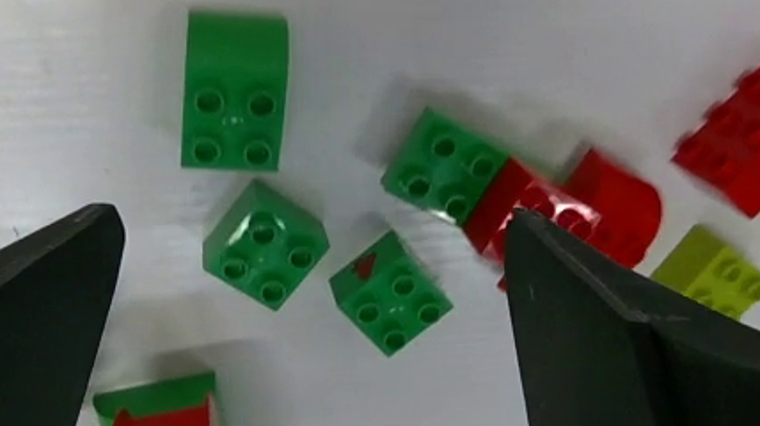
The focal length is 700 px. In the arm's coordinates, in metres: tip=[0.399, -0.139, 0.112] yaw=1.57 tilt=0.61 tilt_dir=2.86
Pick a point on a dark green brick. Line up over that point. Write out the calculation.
Dark green brick: at (267, 242)
Spot straight below the gripper: (266, 130)
Gap right in the picture: about 0.000 m
Gap up in the picture: about -0.039 m
Picture right, in the arm's axes = (cos(yaw), sin(yaw)) = (cos(1.57), sin(1.57)) = (0.001, 1.000)
Picture up, in the arm's axes = (-sin(yaw), cos(yaw)) = (-1.000, 0.001)
Move = gap right * picture right + gap up * picture up = 0.000 * (0.001, 1.000) + (-0.039) * (-1.000, 0.001) = (0.039, 0.000) m
Goal = tip + move = (0.399, -0.139) + (0.039, 0.000) = (0.438, -0.139) m
Length of the move = sqrt(0.039^2 + 0.000^2) = 0.039 m
Lined up before moving (within 0.02 m)? 0.039 >= 0.02, so no
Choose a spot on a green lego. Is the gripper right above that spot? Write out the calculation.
Green lego: at (235, 50)
Spot straight below the gripper: (266, 130)
Gap right in the picture: about -0.008 m
Gap up in the picture: about 0.025 m
Picture right, in the arm's axes = (cos(yaw), sin(yaw)) = (cos(1.57), sin(1.57)) = (0.001, 1.000)
Picture up, in the arm's axes = (-sin(yaw), cos(yaw)) = (-1.000, 0.001)
Move = gap right * picture right + gap up * picture up = -0.008 * (0.001, 1.000) + 0.025 * (-1.000, 0.001) = (-0.025, -0.008) m
Goal = tip + move = (0.399, -0.139) + (-0.025, -0.008) = (0.374, -0.147) m
Length of the move = sqrt((-0.025)^2 + (-0.008)^2) = 0.026 m
Lined up (within 0.02 m)? 0.026 >= 0.02, so no
